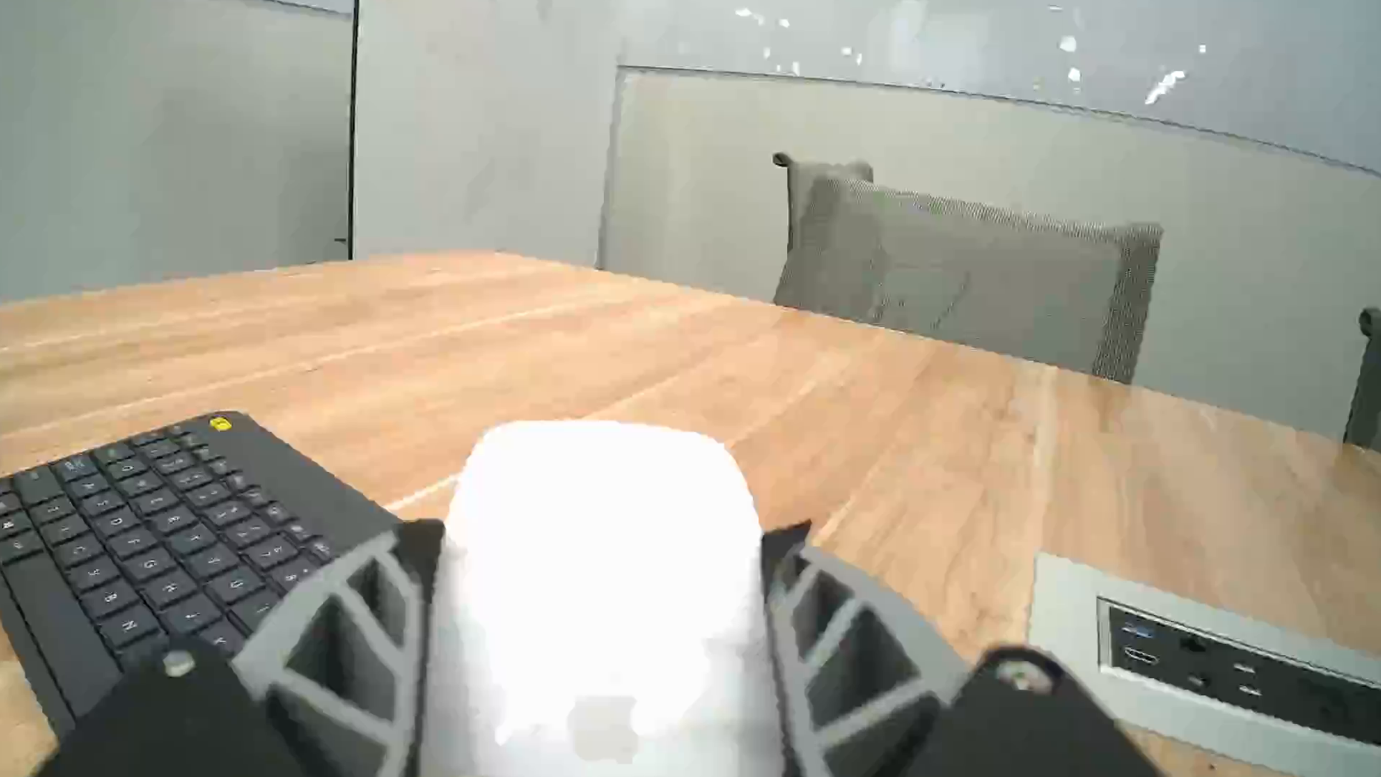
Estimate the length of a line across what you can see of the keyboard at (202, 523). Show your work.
Real size ≈ 13.8 cm
Opposite edges: (1, 619), (321, 467)
Size in pixels = √((321 - 1)² + (619 - 467)²) = 354 px
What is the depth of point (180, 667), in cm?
7.0
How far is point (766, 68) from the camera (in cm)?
263.5
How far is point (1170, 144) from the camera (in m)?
1.922
